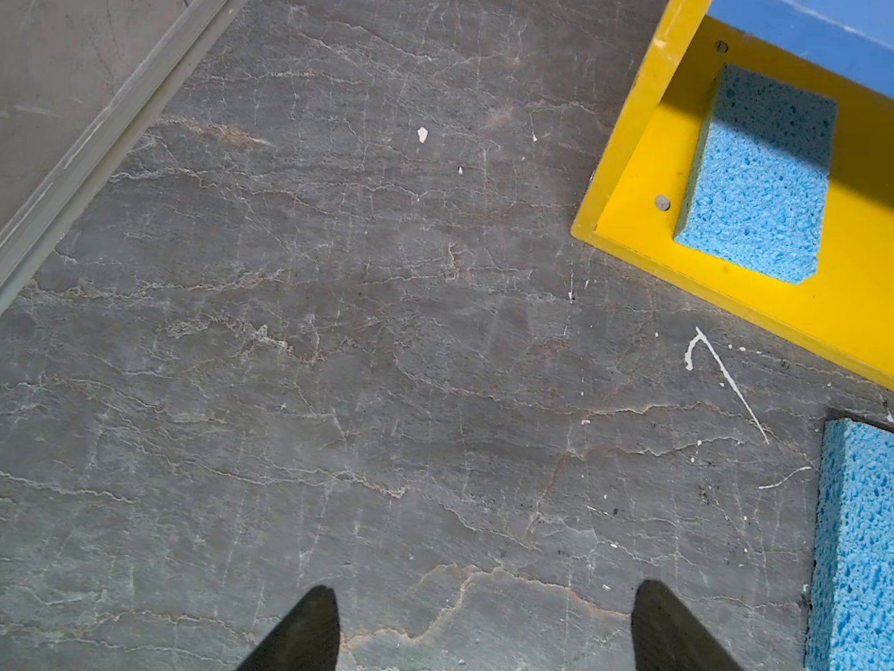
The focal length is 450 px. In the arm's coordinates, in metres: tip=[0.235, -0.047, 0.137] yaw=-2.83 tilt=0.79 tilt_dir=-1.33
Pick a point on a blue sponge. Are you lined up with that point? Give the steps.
Blue sponge: at (750, 219)
Spot straight below the gripper: (463, 565)
Gap right in the image ≈ 0.159 m
Gap up in the image ≈ 0.167 m
Image right, in the arm's axes = (cos(yaw), sin(yaw)) = (cos(-2.83), sin(-2.83)) = (-0.952, -0.307)
Image up, in the arm's axes = (-sin(yaw), cos(yaw)) = (0.307, -0.952)
Move = gap right * image right + gap up * image up = 0.159 * (-0.952, -0.307) + 0.167 * (0.307, -0.952) = (-0.100, -0.208) m
Target = tip + move = (0.235, -0.047) + (-0.100, -0.208) = (0.135, -0.255) m
Distance to move = sqrt((-0.100)^2 + (-0.208)^2) = 0.231 m
Lined up (within 0.02 m)? 0.231 >= 0.02, so no
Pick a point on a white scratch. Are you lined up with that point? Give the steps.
White scratch: at (697, 338)
Spot straight below the gripper: (463, 565)
Gap right in the image ≈ 0.135 m
Gap up in the image ≈ 0.112 m
Image right, in the arm's axes = (cos(yaw), sin(yaw)) = (cos(-2.83), sin(-2.83)) = (-0.952, -0.307)
Image up, in the arm's axes = (-sin(yaw), cos(yaw)) = (0.307, -0.952)
Move = gap right * image right + gap up * image up = 0.135 * (-0.952, -0.307) + 0.112 * (0.307, -0.952) = (-0.094, -0.148) m
Target = tip + move = (0.235, -0.047) + (-0.094, -0.148) = (0.141, -0.195) m
Distance to move = sqrt((-0.094)^2 + (-0.148)^2) = 0.175 m
Lined up (within 0.02 m)? 0.175 >= 0.02, so no
